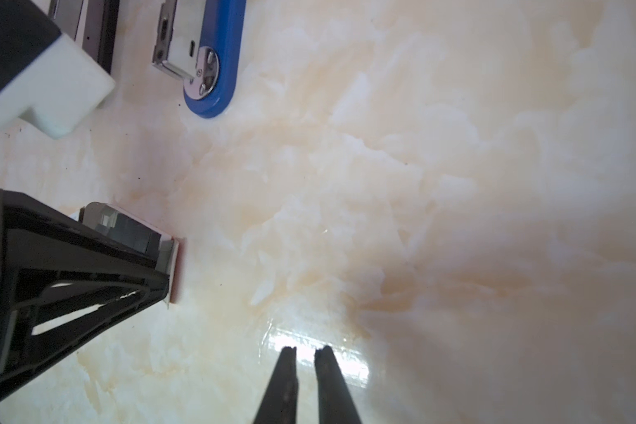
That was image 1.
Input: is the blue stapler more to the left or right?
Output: left
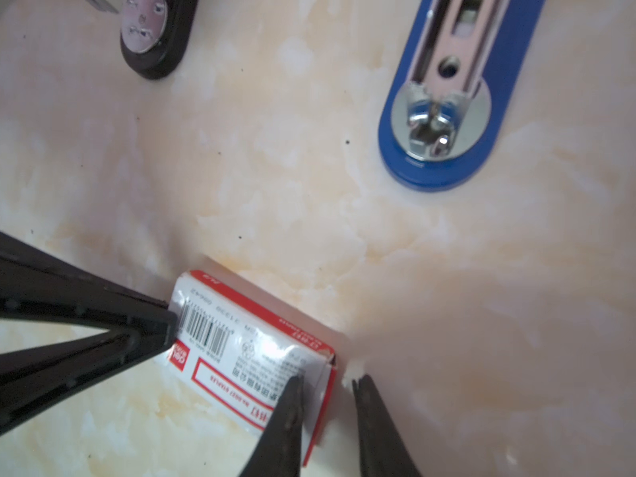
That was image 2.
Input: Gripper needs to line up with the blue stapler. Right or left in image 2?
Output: right
